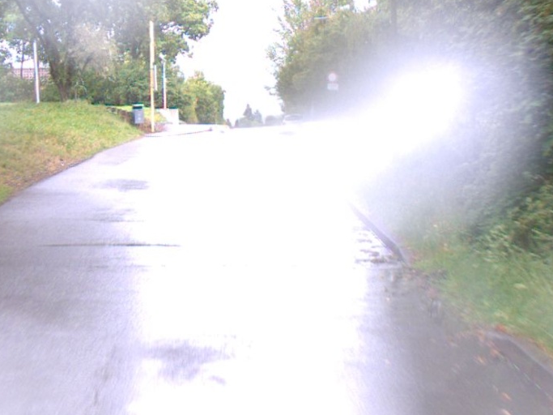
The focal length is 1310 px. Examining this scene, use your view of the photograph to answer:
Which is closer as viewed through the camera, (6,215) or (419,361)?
(419,361)

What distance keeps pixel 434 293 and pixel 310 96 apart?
68778mm

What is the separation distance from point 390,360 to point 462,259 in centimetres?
356

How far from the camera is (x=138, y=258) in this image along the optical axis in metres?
12.1

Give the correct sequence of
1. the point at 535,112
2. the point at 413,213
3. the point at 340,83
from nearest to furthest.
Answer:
the point at 535,112 → the point at 413,213 → the point at 340,83

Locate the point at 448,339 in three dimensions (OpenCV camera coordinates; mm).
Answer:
(1077, 777, 8350)

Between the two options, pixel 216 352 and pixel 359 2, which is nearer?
pixel 216 352

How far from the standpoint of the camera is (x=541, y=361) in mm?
7475

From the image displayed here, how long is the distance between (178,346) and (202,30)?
177 feet

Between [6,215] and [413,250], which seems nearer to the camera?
[413,250]

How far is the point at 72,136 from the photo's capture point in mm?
30703

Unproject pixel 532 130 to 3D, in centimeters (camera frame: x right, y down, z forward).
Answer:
(206, -60, 1066)

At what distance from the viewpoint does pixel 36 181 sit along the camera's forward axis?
70.3 ft

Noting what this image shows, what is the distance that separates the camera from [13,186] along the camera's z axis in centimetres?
2028

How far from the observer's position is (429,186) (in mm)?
16880

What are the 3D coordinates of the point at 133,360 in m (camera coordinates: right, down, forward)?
(-0.81, 0.82, 7.50)

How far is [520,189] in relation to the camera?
36.6ft

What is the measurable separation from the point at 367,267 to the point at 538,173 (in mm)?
1777

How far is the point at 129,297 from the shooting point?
9891 mm

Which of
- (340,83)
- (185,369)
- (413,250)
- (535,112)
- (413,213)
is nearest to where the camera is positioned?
(185,369)

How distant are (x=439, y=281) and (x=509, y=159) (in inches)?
46.0

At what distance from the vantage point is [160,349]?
780 centimetres

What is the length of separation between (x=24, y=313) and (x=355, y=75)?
63.5 meters
